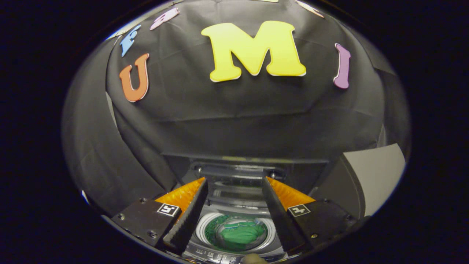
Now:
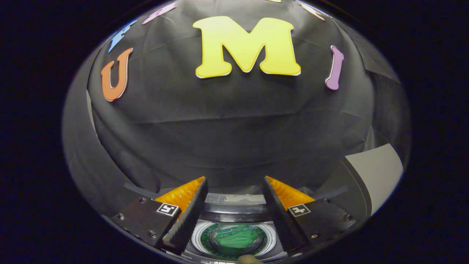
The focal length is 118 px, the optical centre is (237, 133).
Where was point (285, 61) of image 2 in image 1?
[290, 62]
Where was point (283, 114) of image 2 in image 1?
[293, 113]
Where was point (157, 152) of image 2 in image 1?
[177, 148]
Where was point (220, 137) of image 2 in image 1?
[234, 135]
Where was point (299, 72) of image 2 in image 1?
[304, 73]
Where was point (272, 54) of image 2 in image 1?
[277, 57]
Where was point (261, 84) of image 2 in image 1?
[269, 85]
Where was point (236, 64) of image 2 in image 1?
[245, 68]
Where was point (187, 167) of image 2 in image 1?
[204, 162]
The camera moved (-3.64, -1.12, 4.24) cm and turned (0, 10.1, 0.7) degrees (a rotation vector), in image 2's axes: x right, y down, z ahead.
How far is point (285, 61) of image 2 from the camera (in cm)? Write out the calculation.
Match in image 1: (290, 62)
Lens distortion: too large to triangulate
Depth: about 31.8 cm
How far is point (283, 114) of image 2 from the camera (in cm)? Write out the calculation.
Match in image 1: (293, 113)
Lens distortion: too large to triangulate
Depth: about 46.2 cm
